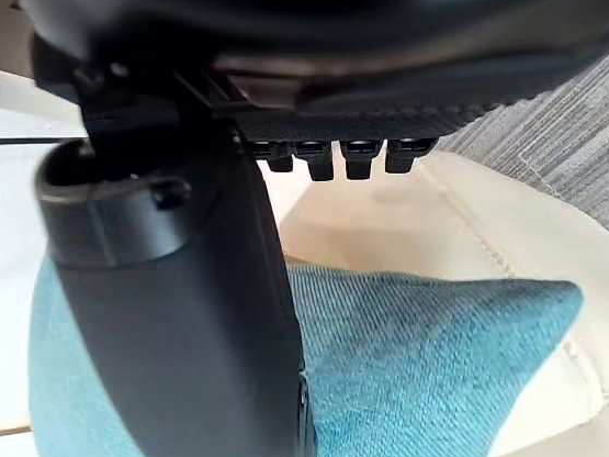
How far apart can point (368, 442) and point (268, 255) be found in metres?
0.083

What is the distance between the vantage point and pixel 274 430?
3.03 inches

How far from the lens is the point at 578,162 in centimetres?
52.8

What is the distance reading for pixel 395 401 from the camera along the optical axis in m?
0.114

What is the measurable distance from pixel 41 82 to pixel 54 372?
240 mm

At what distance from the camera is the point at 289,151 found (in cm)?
10.1

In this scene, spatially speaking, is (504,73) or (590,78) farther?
(590,78)

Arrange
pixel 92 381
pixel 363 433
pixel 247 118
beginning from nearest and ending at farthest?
pixel 247 118, pixel 363 433, pixel 92 381

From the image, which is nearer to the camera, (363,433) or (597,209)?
(363,433)

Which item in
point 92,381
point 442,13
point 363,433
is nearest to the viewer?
point 442,13

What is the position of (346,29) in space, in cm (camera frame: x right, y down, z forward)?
(0.6, -2.8, 4.6)

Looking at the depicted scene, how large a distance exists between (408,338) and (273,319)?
0.065m

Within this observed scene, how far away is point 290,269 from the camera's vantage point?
0.140 metres

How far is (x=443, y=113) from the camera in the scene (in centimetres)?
6.5

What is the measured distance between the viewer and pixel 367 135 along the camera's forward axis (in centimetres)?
7.6

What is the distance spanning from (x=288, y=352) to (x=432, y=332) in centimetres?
6.1

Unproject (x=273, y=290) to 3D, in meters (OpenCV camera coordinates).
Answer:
(-0.007, 0.013, 0.073)

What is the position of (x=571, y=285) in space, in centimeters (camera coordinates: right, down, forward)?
(10.2, 2.2, 12.2)

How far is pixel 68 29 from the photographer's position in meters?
0.049

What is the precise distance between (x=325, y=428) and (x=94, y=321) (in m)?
0.091

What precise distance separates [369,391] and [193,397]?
0.233 ft

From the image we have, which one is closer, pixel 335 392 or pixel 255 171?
pixel 255 171

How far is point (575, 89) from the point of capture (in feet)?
1.791
